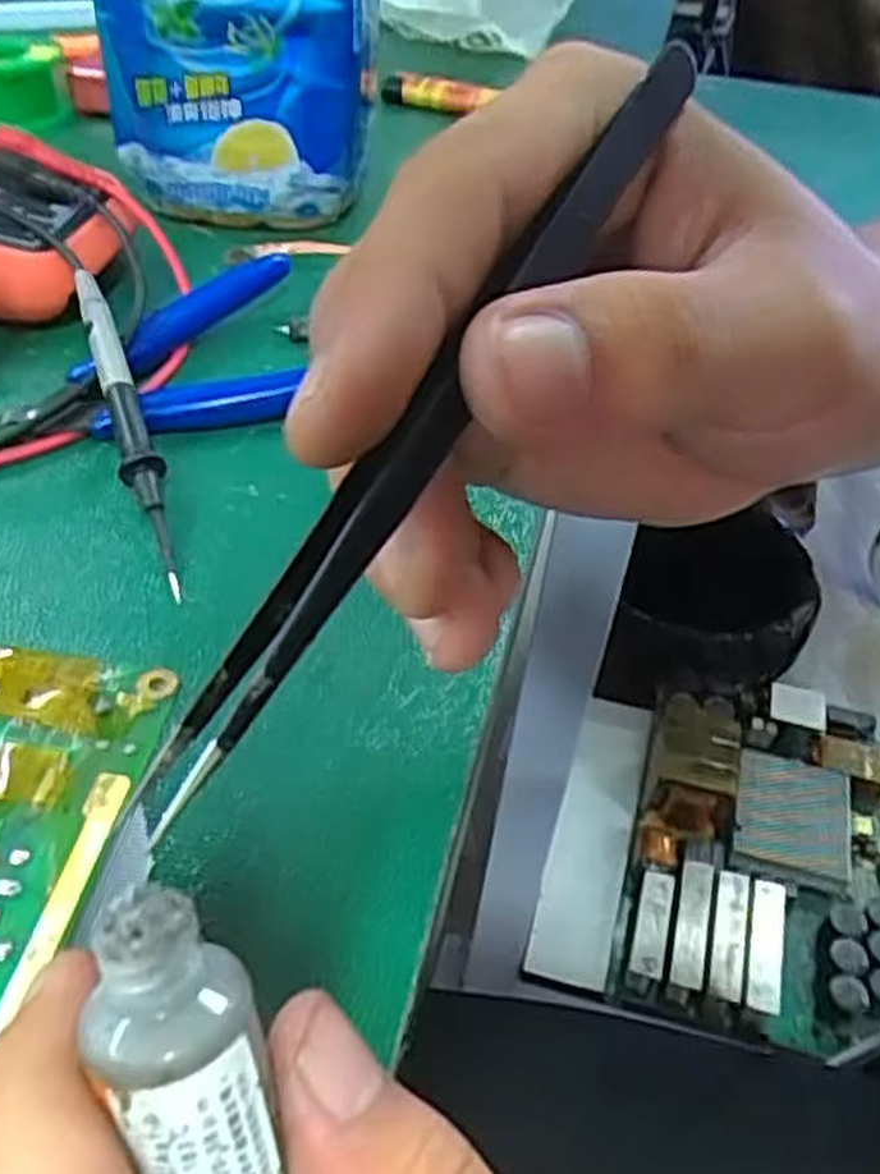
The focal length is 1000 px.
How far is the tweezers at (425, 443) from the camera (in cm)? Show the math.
Edges: (692, 65), (153, 832)
Physical size parallel to the image plane ≈ 11.8 cm
Size in pixels = sqrt((692 - 153)^2 + (832 - 65)^2) = 937 px
Depth = focal length * physical size / size in pixels = 1000 * 11.8 / 937 = 12.6 cm
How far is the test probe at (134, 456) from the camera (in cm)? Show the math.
Edges: (74, 281), (179, 584)
Physical size parallel to the image plane ≈ 9.3 cm
Size in pixels = sqrt((179 - 74)^2 + (584 - 281)^2) = 321 px
Depth = focal length * physical size / size in pixels = 1000 * 9.3 / 321 = 29.0 cm
